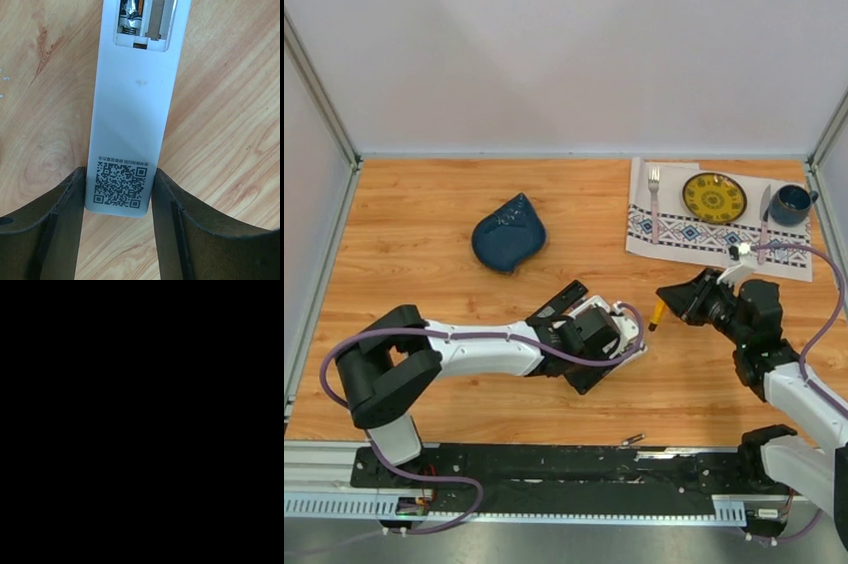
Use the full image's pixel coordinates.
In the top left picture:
### how far is the white remote near [128, 111] off the gripper centerline, left or right in cm? Digits only. Positive means right.
0.5

